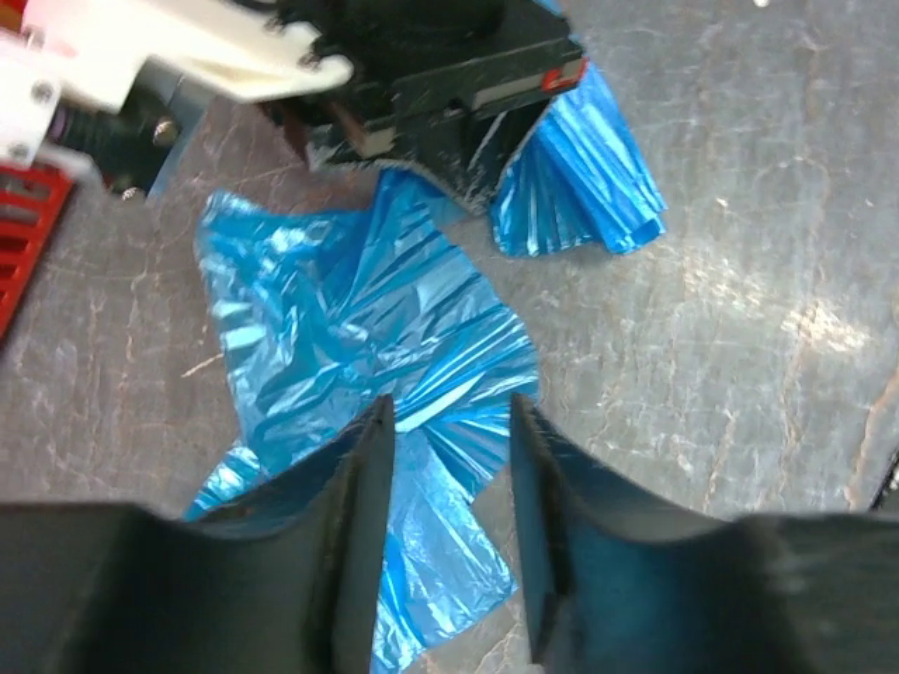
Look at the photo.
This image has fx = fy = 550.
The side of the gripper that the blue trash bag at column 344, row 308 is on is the left.
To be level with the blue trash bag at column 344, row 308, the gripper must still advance 10.4 centimetres.
